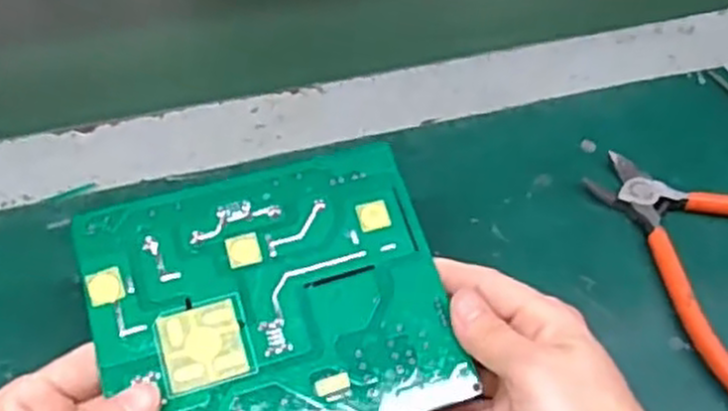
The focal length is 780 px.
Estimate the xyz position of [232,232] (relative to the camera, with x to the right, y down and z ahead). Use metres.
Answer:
(-0.052, 0.011, 0.316)

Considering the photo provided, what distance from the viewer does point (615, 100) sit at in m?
0.44

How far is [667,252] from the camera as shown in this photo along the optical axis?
0.37 m

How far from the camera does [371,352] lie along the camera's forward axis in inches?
11.70

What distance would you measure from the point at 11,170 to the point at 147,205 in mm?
121

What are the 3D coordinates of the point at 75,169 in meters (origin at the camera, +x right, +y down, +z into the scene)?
(-0.145, -0.018, 0.404)

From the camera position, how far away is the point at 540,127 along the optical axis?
0.43 meters

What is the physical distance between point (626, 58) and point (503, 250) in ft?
0.55

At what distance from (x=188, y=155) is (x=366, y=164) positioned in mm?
120

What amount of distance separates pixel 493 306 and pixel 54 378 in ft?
0.54

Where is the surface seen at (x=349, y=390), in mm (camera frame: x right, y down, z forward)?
(-5, 69, 291)

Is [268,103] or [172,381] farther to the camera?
[268,103]

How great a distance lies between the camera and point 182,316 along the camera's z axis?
29.9 cm

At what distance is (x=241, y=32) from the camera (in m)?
0.59

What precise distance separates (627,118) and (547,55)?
6.5 cm

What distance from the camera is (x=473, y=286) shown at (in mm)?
306

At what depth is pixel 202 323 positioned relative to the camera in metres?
0.30

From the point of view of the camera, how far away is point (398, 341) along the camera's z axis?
0.30 meters

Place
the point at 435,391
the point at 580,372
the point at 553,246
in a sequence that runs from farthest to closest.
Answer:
the point at 553,246
the point at 435,391
the point at 580,372

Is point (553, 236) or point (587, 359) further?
point (553, 236)

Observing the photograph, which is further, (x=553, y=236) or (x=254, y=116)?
(x=254, y=116)

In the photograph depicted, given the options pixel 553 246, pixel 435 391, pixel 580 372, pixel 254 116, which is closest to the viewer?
pixel 580 372

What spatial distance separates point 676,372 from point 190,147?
0.26 meters
